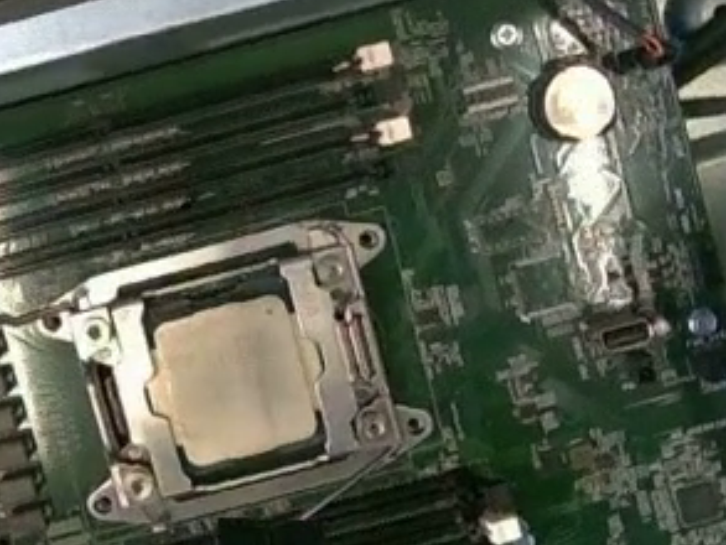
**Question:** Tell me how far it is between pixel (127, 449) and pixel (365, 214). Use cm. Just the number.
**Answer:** 9.7

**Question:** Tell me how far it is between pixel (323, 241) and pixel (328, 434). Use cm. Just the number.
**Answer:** 5.5

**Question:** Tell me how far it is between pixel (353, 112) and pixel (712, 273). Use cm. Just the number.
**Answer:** 11.2

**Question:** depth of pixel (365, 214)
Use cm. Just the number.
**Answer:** 28.6

